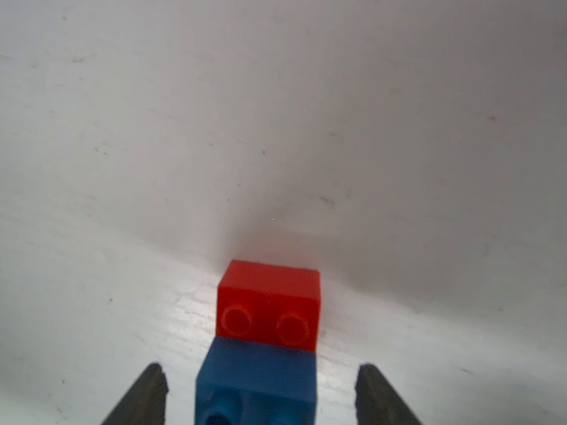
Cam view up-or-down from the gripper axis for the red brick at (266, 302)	up
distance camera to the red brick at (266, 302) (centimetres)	10
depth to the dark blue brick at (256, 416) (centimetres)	9
